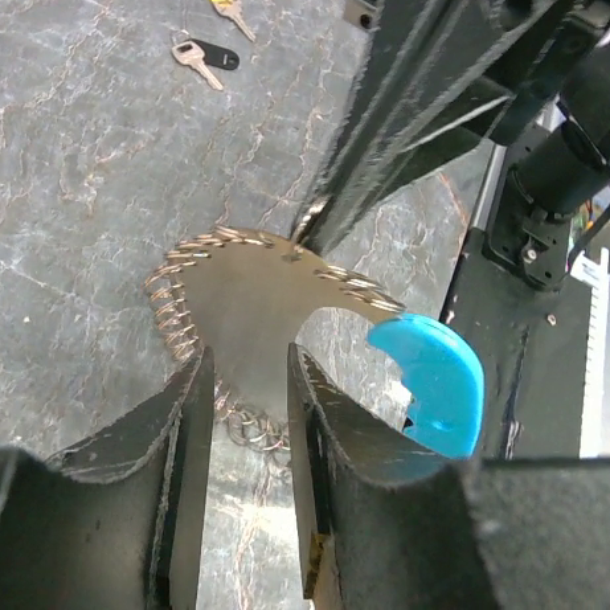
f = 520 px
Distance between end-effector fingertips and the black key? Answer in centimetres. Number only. 35.1
